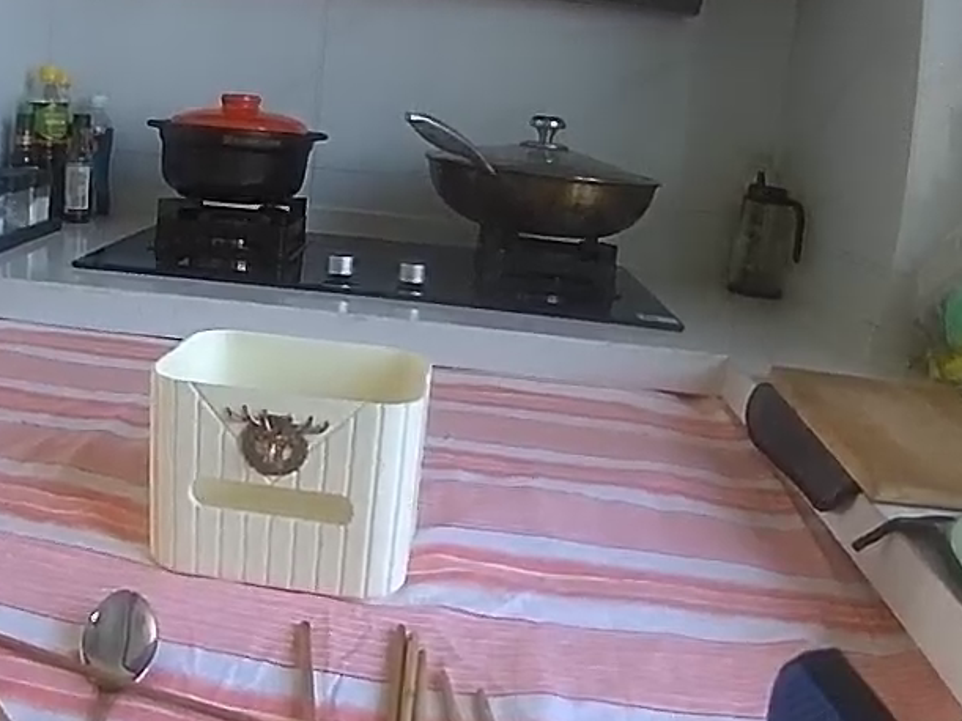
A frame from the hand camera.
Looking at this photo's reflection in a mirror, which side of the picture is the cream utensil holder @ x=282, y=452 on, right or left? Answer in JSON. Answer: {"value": "right"}
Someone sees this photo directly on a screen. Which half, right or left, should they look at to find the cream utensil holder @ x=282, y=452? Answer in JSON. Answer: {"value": "left"}
